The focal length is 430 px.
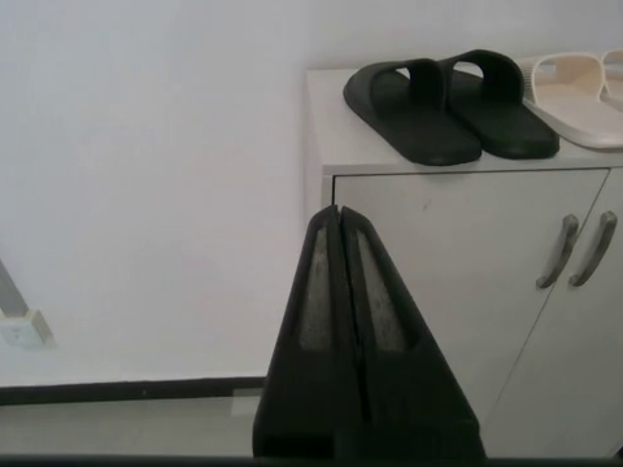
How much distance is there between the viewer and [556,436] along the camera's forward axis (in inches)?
24.07

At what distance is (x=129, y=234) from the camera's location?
0.655m

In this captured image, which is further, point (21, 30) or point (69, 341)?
point (69, 341)

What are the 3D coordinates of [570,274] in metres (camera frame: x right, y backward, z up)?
(0.249, -0.410, -0.039)

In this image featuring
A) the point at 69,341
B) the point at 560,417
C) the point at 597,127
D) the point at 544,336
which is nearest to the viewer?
the point at 597,127

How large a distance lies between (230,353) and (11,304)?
0.391 m

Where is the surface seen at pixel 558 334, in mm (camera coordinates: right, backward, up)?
(270, -465, -110)

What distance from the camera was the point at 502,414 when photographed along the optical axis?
56.4 cm

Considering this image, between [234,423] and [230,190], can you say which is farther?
[234,423]

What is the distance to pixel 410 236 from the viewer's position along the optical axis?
1.186 feet

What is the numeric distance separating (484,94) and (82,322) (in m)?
0.739

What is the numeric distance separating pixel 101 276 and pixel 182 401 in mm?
355

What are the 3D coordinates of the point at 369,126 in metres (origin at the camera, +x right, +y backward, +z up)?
(0.050, -0.376, 0.095)

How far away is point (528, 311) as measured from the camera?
0.438 m

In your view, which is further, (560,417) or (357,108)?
(560,417)

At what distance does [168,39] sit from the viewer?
506mm

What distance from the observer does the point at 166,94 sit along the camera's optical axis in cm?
54.2

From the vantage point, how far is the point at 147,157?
23.08 inches

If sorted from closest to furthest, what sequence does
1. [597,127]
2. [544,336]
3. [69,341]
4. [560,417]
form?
[597,127]
[544,336]
[560,417]
[69,341]

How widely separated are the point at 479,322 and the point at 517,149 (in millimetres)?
193

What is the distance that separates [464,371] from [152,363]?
0.613 metres

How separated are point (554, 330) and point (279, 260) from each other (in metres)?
0.404

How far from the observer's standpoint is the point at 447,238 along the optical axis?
0.368m
